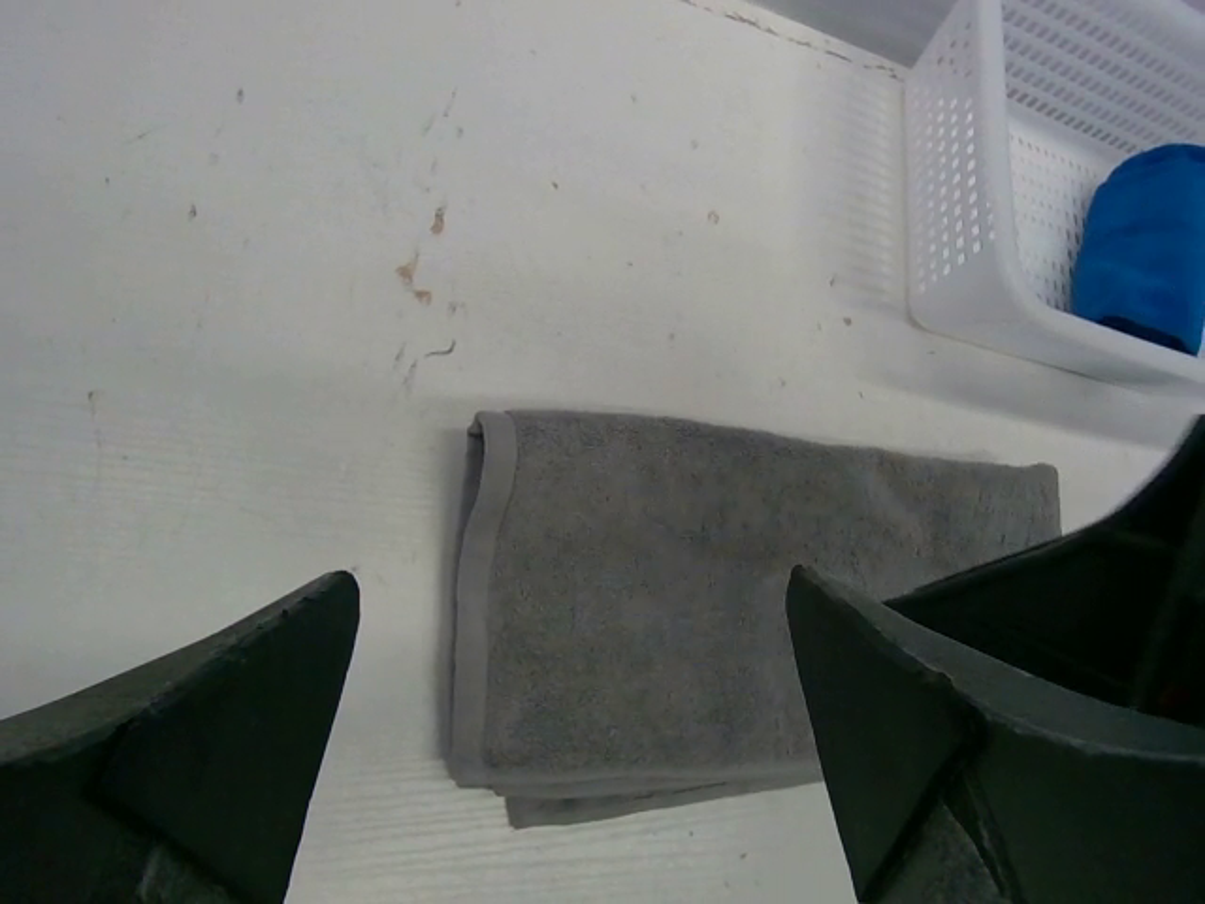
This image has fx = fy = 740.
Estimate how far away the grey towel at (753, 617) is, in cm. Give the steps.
Physical size ≈ 18.3 cm
Endpoints: (745, 790), (763, 434)
Apparent size = √((763 - 745)² + (790 - 434)²) = 356 px
Distance = focal length × physical size / apparent size = 740 × 18.3 / 356 = 38.0 cm
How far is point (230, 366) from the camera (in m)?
0.312
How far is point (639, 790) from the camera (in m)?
0.341
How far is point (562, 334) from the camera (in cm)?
37.8
